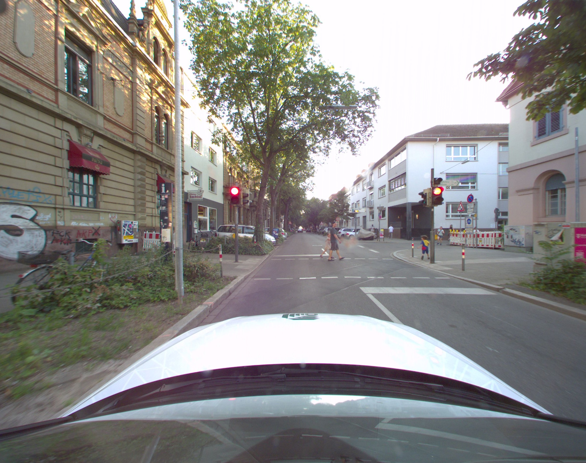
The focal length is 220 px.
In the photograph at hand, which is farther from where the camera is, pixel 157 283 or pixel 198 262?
pixel 198 262

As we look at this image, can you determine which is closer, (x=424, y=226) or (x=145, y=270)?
(x=145, y=270)

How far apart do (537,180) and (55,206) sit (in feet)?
67.1

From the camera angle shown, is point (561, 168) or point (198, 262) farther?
point (561, 168)

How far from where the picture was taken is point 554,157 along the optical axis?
33.1 feet

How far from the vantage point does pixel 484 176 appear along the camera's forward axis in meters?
23.2

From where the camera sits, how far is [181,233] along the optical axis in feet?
14.9

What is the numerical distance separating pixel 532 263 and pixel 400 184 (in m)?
21.0

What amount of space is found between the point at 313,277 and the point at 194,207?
14081 millimetres

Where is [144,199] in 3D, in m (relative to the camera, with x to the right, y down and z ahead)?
(-7.91, -1.59, 11.35)

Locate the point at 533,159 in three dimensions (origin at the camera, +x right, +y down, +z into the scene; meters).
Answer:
(11.88, -3.53, 11.01)

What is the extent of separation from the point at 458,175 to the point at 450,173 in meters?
0.91

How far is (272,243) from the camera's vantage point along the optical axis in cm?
1509

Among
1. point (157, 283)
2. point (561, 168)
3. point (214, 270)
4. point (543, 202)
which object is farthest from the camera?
point (543, 202)

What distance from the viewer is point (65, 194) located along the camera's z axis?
7.67 metres

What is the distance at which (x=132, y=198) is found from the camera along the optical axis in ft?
35.5

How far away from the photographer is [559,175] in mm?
10286

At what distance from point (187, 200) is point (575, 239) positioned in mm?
18561

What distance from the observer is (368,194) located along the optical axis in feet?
121

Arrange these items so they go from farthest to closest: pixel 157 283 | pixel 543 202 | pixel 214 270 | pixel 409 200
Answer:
pixel 409 200 > pixel 543 202 > pixel 214 270 > pixel 157 283

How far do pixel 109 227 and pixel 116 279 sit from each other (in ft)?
20.4

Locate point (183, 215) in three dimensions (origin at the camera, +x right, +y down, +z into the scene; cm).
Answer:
(-239, -31, 462)

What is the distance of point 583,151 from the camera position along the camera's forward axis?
29.8 ft
